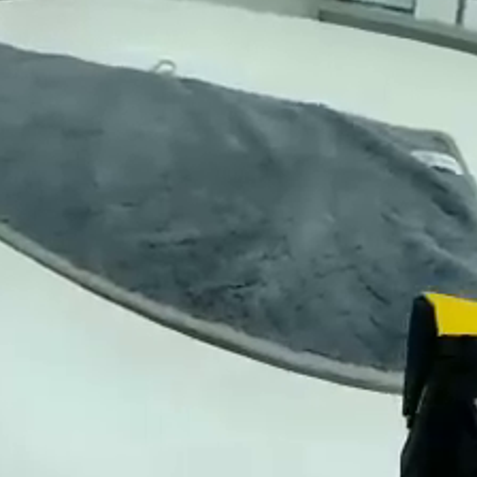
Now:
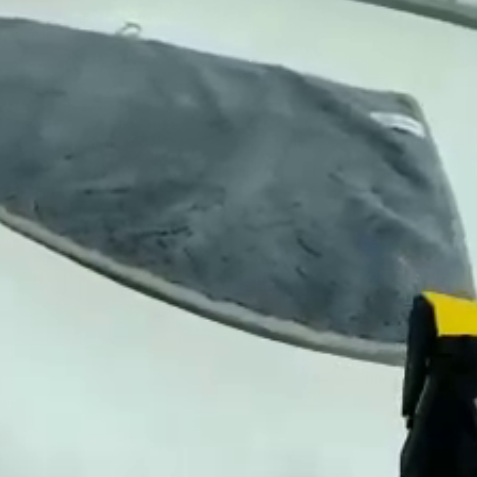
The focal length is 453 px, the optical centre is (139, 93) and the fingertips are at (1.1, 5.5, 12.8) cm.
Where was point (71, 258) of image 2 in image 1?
[144, 315]
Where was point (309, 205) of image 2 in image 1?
[369, 248]
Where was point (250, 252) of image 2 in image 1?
[319, 299]
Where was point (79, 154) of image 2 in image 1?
[138, 202]
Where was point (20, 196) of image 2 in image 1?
[86, 251]
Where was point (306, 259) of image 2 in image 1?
[378, 307]
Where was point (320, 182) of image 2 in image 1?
[375, 224]
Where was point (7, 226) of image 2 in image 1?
[77, 284]
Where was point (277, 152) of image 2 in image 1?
[329, 194]
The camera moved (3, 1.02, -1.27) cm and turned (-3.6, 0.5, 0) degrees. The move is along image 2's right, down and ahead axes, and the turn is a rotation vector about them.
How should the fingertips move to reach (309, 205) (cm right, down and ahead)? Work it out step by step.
In image 1: (369, 248)
Lens distortion: too large to triangulate
Estimated depth ≈ 24.8 cm
Right of the camera ≈ 10.1 cm
Down from the camera ≈ 6.6 cm
From the fingertips = (right, down, depth) − fingertips = (10.1, 6.6, 24.8) − (1.1, 5.5, 12.8) = (9.0, 1.1, 12.0) cm
Between the fingers? no
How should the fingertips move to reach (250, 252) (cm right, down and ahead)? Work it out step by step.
In image 1: (319, 299)
Lens distortion: too large to triangulate
Estimated depth ≈ 21.1 cm
Right of the camera ≈ 5.5 cm
Down from the camera ≈ 7.9 cm
From the fingertips = (right, down, depth) − fingertips = (5.5, 7.9, 21.1) − (1.1, 5.5, 12.8) = (4.4, 2.4, 8.3) cm
Between the fingers? no
